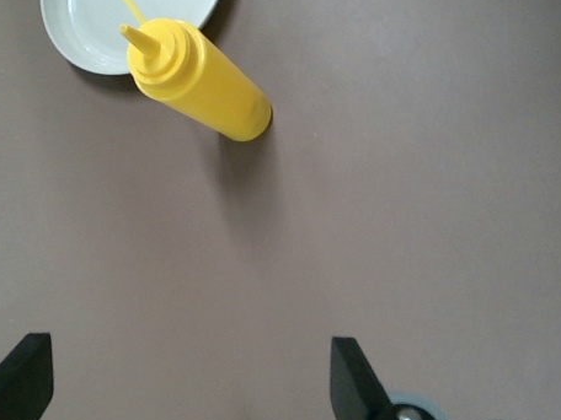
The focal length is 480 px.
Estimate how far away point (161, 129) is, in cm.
42.4
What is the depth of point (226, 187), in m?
0.395
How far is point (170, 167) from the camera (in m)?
0.416
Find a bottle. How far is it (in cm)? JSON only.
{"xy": [179, 68], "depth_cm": 25.5}
